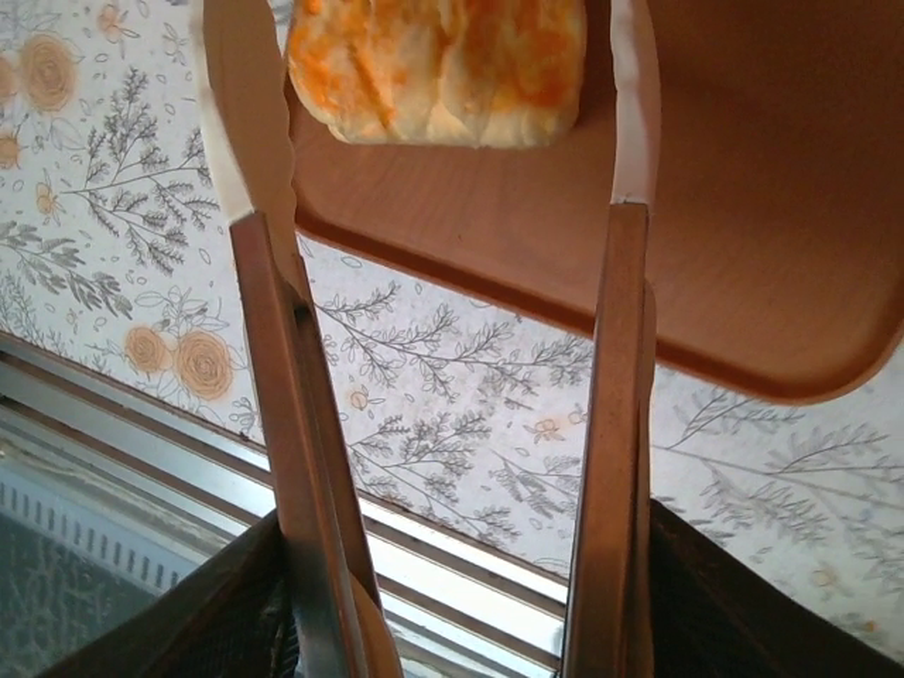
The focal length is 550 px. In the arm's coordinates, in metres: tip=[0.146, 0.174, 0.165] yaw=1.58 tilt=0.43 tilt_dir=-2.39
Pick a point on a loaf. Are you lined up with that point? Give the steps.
Loaf: at (438, 62)
Spot straight below the gripper: (566, 360)
Gap right in the image ≈ -0.039 m
Gap up in the image ≈ 0.113 m
Image right, in the arm's axes = (cos(yaw), sin(yaw)) = (cos(1.58), sin(1.58)) = (-0.009, 1.000)
Image up, in the arm's axes = (-sin(yaw), cos(yaw)) = (-1.000, -0.009)
Move = gap right × image right + gap up × image up = -0.039 × (-0.009, 1.000) + 0.113 × (-1.000, -0.009) = (-0.113, -0.040) m
Goal = tip + move = (0.146, 0.174) + (-0.113, -0.040) = (0.033, 0.134) m
Distance to move = √((-0.113)² + (-0.040)²) = 0.120 m
Lined up (within 0.02 m)? 0.120 ≥ 0.02, so no
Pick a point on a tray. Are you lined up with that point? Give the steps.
Tray: at (735, 212)
Spot straight below the gripper: (566, 360)
Gap right in the image ≈ 0.064 m
Gap up in the image ≈ 0.061 m
Image right, in the arm's axes = (cos(yaw), sin(yaw)) = (cos(1.58), sin(1.58)) = (-0.009, 1.000)
Image up, in the arm's axes = (-sin(yaw), cos(yaw)) = (-1.000, -0.009)
Move = gap right × image right + gap up × image up = 0.064 × (-0.009, 1.000) + 0.061 × (-1.000, -0.009) = (-0.062, 0.063) m
Goal = tip + move = (0.146, 0.174) + (-0.062, 0.063) = (0.084, 0.237) m
Distance to move = √((-0.062)² + 0.063²) = 0.088 m
Lined up (within 0.02 m)? 0.088 ≥ 0.02, so no
